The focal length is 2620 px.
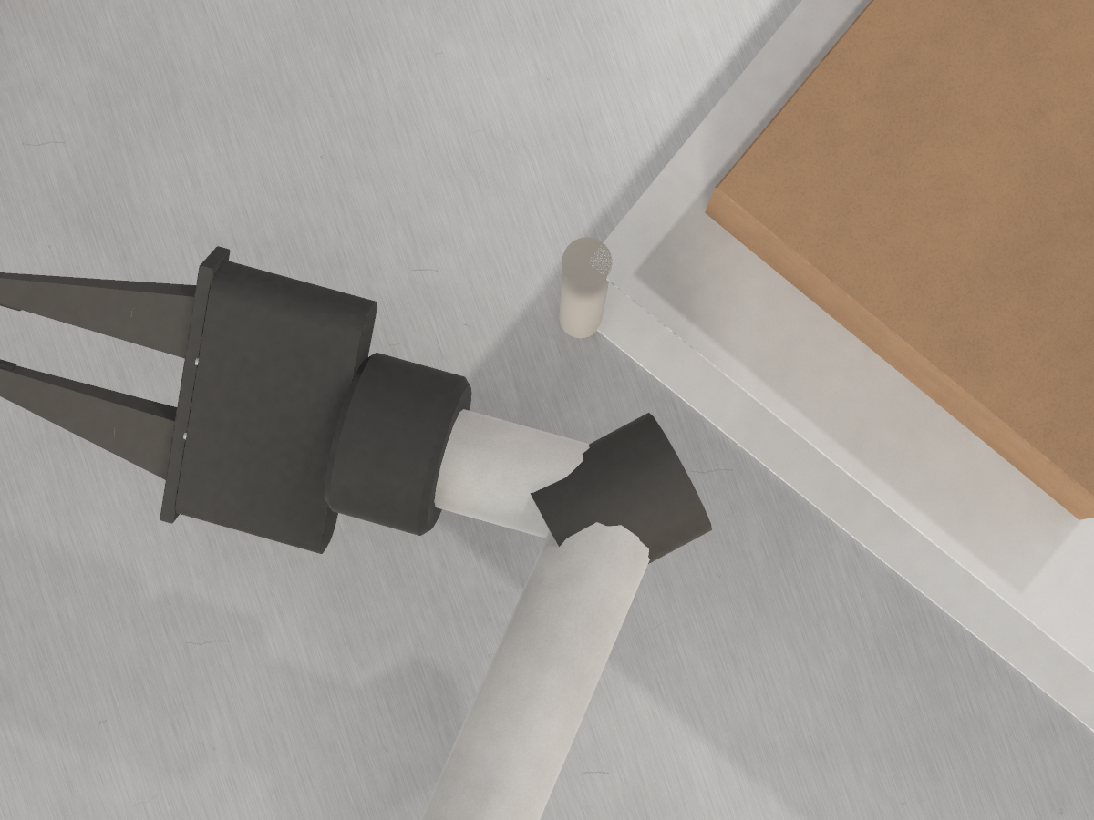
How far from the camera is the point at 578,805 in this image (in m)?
1.269

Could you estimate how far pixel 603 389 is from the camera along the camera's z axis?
1.285 m

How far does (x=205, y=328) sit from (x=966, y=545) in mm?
323

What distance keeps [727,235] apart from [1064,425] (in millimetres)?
165

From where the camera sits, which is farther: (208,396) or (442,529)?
(442,529)

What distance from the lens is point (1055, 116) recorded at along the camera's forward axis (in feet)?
3.374

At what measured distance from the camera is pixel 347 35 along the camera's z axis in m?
1.299

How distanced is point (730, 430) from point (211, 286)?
1.105ft

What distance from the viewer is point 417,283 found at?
1.289 m

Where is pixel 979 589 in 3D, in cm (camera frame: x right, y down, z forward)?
(21.0, 8.7, 127.2)

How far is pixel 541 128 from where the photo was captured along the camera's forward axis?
1296 mm

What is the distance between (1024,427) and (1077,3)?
169mm

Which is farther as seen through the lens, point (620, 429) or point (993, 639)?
point (993, 639)

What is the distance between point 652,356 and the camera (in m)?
1.281

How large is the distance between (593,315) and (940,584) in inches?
8.81

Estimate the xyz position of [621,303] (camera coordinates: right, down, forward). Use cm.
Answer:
(3.6, -5.2, 128.3)

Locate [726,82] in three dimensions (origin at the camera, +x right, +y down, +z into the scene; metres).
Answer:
(0.089, -0.162, 1.297)

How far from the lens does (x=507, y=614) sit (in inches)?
50.26

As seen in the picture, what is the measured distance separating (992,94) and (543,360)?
0.328 m

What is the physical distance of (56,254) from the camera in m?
1.290

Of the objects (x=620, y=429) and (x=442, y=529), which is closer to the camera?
(x=620, y=429)
